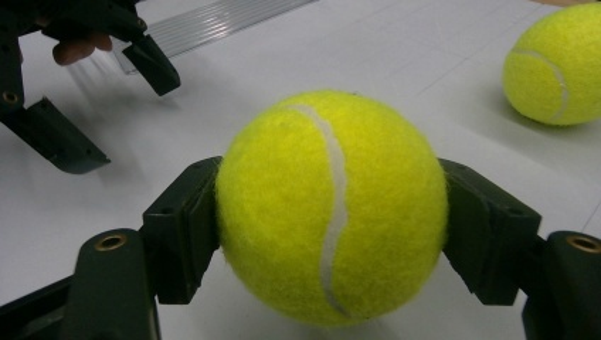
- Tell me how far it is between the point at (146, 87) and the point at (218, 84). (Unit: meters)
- The distance from the point at (146, 87) to the point at (218, 84) is 0.063 m.
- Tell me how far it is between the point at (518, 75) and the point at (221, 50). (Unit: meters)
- The distance from the point at (518, 75) to the point at (221, 50) is 0.242 m.
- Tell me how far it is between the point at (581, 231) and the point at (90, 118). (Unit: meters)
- The distance from the point at (581, 231) to the point at (90, 118) is 0.317 m.
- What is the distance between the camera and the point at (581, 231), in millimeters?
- The range from the camera to the point at (581, 231) is 145 mm.
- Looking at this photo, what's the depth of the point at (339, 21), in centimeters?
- The z-distance from the camera to the point at (339, 21) is 32.1 cm.
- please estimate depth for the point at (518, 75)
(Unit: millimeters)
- The point at (518, 75) is at a depth of 179 mm.
